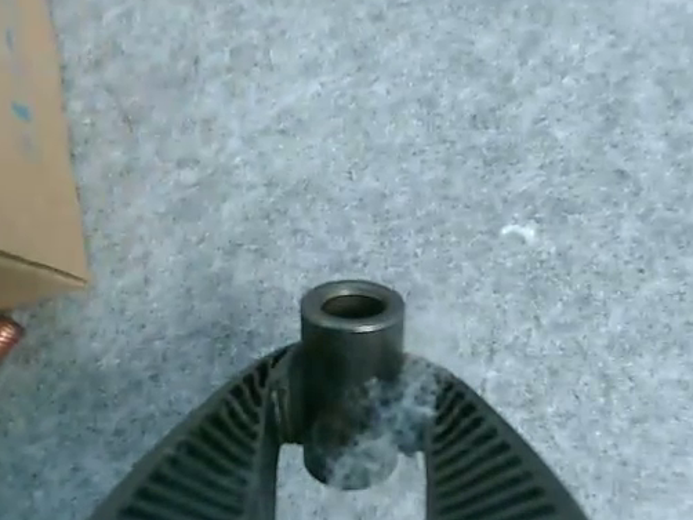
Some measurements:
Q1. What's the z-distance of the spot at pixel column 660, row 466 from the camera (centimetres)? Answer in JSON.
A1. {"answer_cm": 16.1}

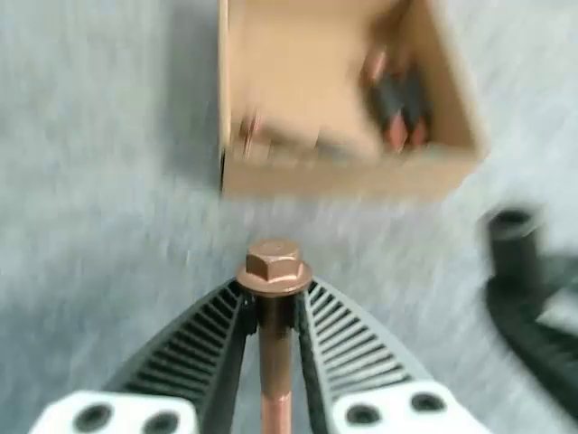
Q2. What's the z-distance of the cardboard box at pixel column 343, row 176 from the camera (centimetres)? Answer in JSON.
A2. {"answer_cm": 23.8}

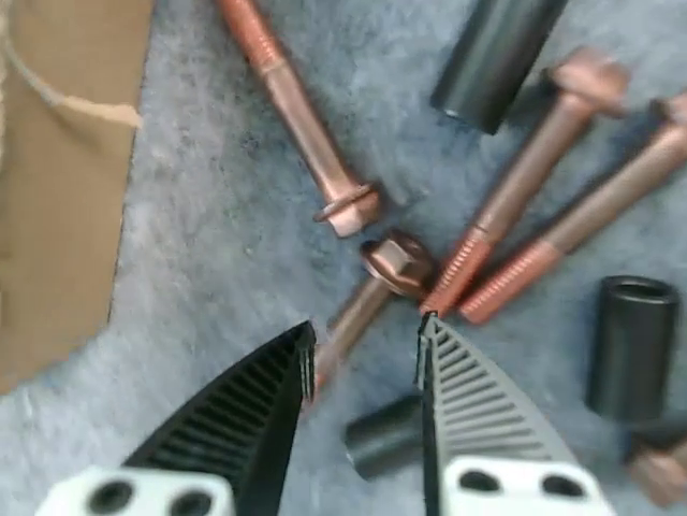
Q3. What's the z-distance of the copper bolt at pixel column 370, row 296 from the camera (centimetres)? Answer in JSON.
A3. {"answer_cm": 13.7}

